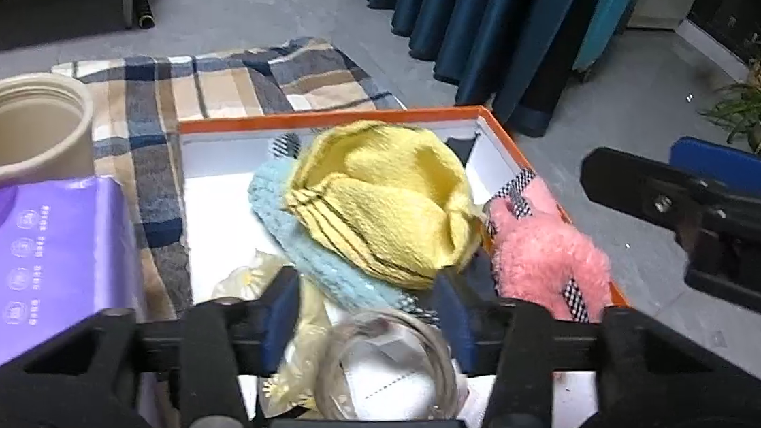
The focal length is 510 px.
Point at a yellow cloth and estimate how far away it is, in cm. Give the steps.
Pixel: (379, 193)
Opposite edges: (352, 262), (432, 133)
Size in pixels = √((432 - 352)² + (262 - 133)²) = 152 px
Physical size ≈ 6.5 cm
Depth = focal length · physical size / size in pixels = 510 · 6.5 / 152 = 21.8 cm
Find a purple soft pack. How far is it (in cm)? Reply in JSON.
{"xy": [58, 258], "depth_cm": 16.8}
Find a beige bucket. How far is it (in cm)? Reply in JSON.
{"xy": [24, 129], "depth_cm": 24.5}
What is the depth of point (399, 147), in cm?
21.4
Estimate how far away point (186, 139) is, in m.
0.329
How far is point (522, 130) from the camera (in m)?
1.182
